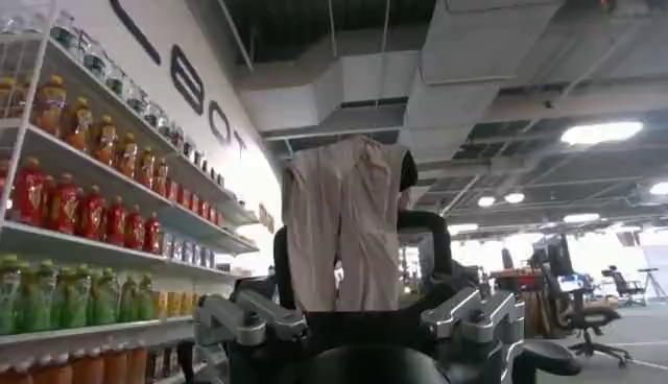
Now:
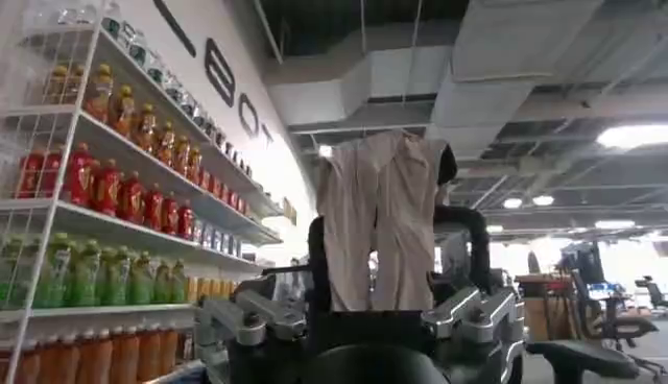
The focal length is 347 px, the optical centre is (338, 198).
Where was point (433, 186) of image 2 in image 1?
[395, 192]
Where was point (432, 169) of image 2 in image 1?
[394, 175]
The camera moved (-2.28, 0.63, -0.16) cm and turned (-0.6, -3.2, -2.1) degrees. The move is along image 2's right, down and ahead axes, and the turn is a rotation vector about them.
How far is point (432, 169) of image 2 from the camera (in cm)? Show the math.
Same point in image 1: (394, 175)
Lens distortion: small
Corrected for the turn = (394, 175) rotated by (0.6, 3.2, 2.1) degrees = (415, 174)
Disparity in x = 415 - 432 = -17 px
Pixels from centre = 415 - 338 = 77 px
Depth = (focal length * move right - pixels from centre * move ahead) / disparity = (347 * (-2.28) - 77 * (-0.16)) / (-17) = (-791.16 - (-12.32)) / (-17) = -778.84 / (-17) = 45.8 cm
